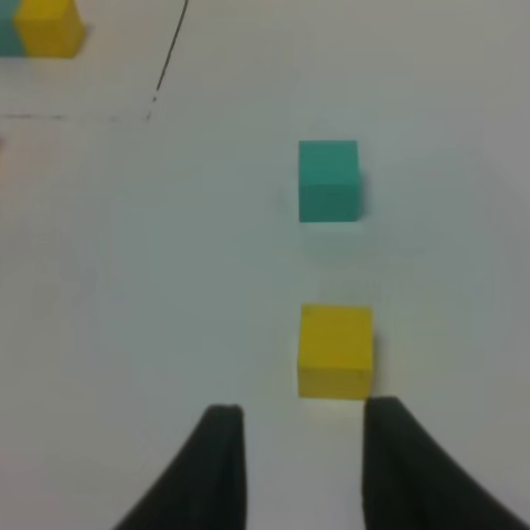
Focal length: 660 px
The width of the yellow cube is 3.9 centimetres.
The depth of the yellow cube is 34.2 centimetres.
